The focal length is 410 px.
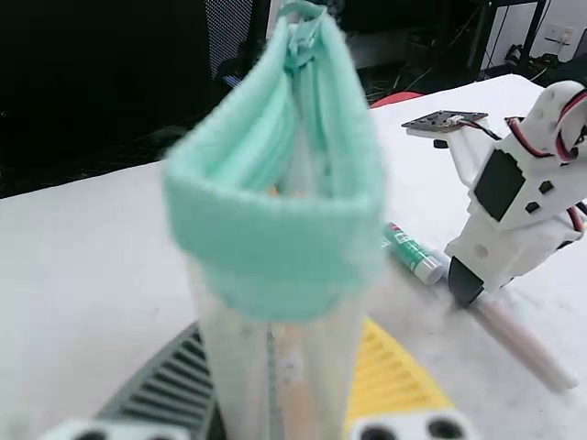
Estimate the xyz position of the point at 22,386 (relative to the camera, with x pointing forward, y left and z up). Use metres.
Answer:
(0.259, 0.170, -0.104)

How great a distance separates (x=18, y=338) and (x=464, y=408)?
11.70 inches

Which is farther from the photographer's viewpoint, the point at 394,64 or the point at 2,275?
the point at 394,64

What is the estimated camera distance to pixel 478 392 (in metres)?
0.259

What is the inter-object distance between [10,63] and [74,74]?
0.067 metres

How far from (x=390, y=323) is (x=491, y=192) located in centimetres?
12.4

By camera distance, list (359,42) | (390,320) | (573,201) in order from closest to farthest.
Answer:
(573,201)
(390,320)
(359,42)

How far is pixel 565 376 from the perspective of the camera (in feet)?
0.868

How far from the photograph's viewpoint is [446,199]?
0.419 meters

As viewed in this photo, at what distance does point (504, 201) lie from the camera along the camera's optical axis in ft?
0.711

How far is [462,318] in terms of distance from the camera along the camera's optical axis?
30.4cm

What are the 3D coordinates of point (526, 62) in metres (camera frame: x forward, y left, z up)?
(2.578, -1.446, 0.982)

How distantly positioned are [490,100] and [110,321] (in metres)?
0.582

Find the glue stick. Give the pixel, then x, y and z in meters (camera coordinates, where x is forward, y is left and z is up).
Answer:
[412, 252], at (0.333, -0.095, -0.025)

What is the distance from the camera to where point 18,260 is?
0.345m

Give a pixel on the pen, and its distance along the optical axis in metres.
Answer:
(518, 340), 0.284 metres

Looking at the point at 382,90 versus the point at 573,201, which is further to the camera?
the point at 382,90

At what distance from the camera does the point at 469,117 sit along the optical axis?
0.862 ft

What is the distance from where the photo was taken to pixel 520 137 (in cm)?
19.9
